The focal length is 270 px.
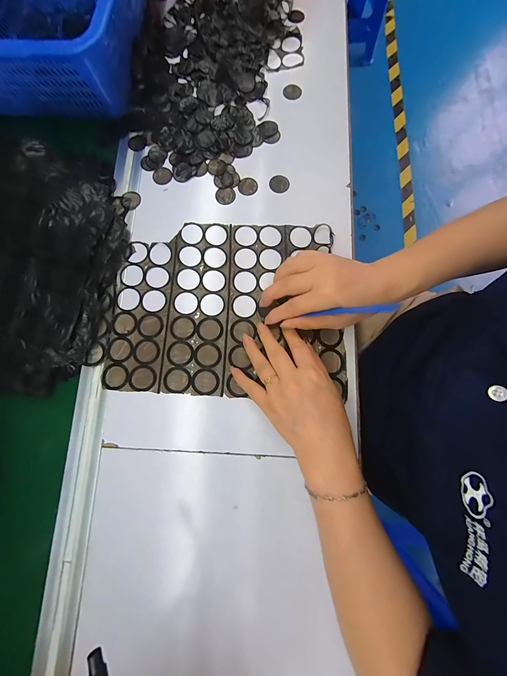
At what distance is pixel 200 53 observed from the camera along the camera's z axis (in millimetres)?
394

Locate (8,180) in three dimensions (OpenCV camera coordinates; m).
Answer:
(-0.307, -0.199, 0.318)

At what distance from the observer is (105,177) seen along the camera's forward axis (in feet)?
1.189

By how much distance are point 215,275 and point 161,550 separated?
361mm

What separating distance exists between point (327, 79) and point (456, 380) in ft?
1.576

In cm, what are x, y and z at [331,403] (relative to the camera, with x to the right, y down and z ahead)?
(7.6, 6.2, 26.7)

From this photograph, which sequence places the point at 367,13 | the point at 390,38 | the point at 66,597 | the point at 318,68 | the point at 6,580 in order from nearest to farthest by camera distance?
the point at 66,597
the point at 6,580
the point at 318,68
the point at 367,13
the point at 390,38

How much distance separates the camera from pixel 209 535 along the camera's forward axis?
0.392 meters

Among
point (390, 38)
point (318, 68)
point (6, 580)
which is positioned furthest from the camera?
point (390, 38)

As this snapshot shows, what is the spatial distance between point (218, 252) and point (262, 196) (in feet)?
0.338

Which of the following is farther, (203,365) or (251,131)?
(251,131)

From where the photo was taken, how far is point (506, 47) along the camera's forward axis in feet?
4.236

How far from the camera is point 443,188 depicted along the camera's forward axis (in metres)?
1.187

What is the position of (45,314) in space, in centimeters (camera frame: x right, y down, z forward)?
(-24.7, -2.9, 31.0)

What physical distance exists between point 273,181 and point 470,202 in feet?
4.234

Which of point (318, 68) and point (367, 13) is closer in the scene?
point (318, 68)

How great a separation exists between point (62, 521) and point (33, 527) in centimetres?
14.3

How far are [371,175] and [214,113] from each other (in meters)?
1.038

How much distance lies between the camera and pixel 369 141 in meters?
1.170

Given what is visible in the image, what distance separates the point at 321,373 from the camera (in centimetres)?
27.9

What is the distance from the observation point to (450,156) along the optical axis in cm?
121.0

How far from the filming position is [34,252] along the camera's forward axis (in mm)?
312
